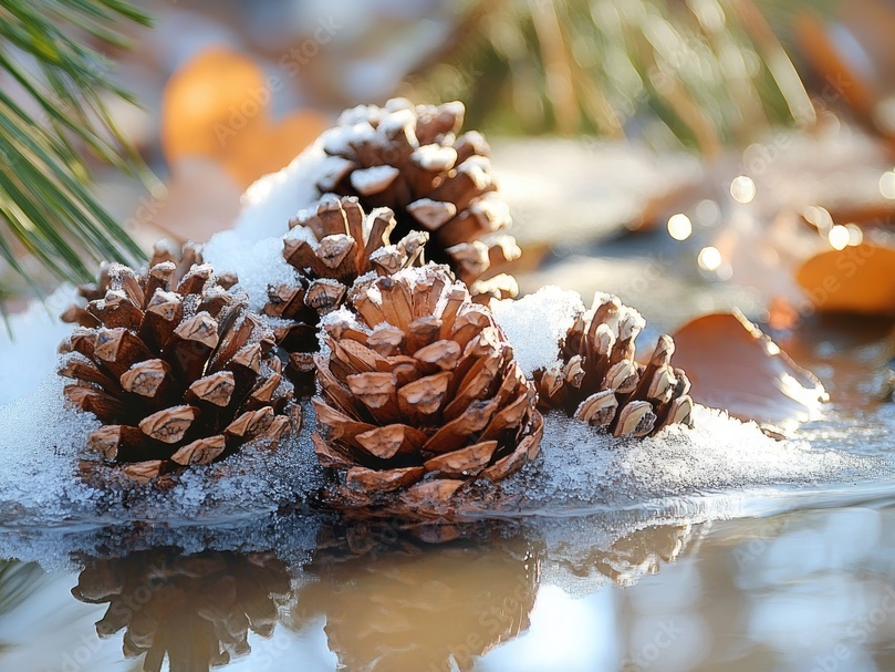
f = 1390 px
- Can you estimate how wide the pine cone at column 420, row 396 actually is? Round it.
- ~5 centimetres.
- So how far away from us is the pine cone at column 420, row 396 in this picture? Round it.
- ~33 centimetres.
